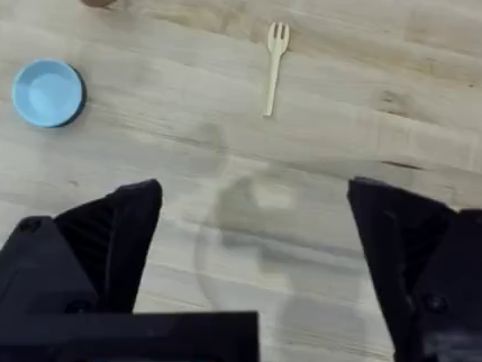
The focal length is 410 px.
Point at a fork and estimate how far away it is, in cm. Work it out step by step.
Pixel: (275, 64)
Opposite edges: (270, 116), (280, 21)
Span in pixels = sqrt((280 - 270)^2 + (116 - 21)^2) = 96 px
True span: about 11.5 cm
Distance from the camera = focal length * true span / span in pixels = 410 * 11.5 / 96 = 49.1 cm
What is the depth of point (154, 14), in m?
0.490
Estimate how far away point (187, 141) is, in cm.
48.7
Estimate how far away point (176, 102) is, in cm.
48.8
